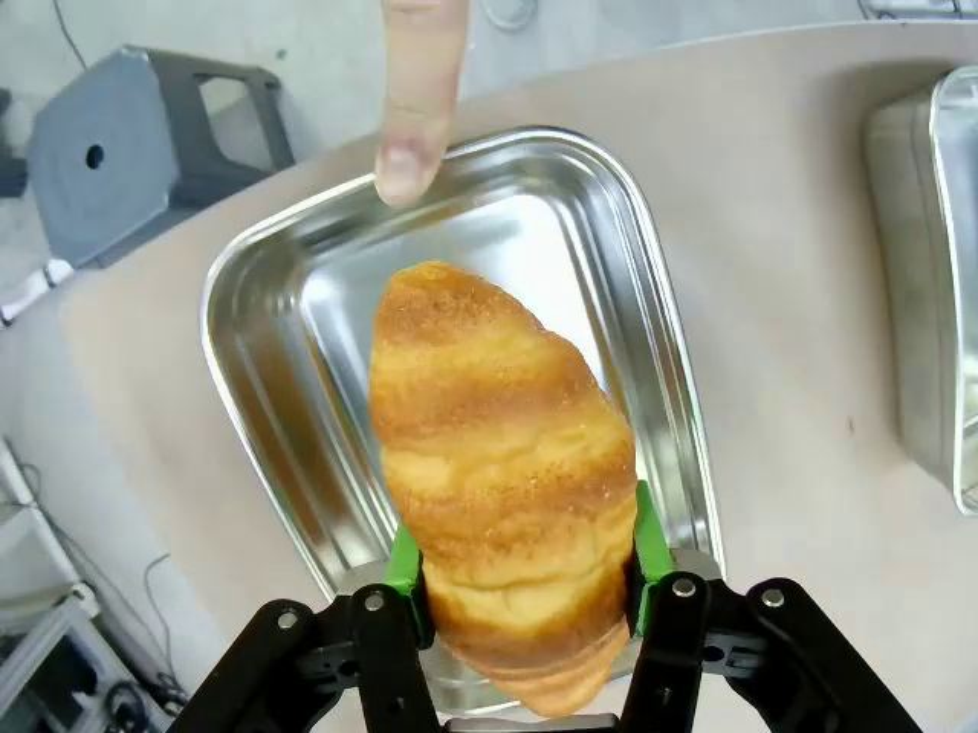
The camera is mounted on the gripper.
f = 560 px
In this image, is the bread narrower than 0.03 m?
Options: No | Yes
No
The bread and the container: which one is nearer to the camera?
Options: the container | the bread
the bread
